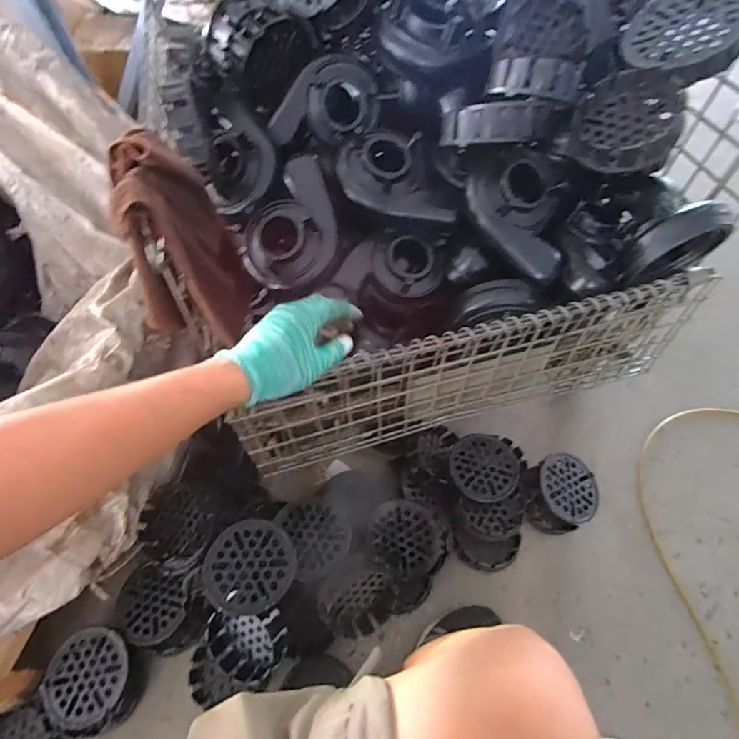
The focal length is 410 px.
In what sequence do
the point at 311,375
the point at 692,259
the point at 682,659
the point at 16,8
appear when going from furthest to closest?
1. the point at 16,8
2. the point at 682,659
3. the point at 692,259
4. the point at 311,375

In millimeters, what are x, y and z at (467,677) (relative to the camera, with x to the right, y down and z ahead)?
(74, 231, 311)

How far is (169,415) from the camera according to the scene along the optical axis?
337mm

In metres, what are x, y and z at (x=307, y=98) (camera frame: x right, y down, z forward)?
(-0.101, -0.441, 0.676)

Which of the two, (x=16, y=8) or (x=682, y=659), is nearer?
(x=682, y=659)

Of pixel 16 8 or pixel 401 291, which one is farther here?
pixel 16 8

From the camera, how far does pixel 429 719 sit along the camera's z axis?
1.012 feet

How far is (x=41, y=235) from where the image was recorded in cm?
71.4

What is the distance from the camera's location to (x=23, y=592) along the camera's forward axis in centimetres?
57.5

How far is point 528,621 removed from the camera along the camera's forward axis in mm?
737

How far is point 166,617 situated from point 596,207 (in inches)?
39.87

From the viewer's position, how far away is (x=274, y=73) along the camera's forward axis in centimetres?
64.9

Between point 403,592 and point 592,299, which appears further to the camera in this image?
point 403,592

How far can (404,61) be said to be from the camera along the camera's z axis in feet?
2.11

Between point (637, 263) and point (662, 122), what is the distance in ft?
0.59

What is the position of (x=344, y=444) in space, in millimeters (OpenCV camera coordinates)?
(-44, 135, 743)

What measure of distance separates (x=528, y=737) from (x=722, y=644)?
0.71 m

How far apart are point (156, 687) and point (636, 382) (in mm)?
1173

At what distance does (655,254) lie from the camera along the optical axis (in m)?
0.56

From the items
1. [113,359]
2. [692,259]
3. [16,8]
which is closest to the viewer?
[113,359]

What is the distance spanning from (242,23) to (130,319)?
1.496 ft

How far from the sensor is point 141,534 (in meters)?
0.71

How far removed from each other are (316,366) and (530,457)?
0.64 meters
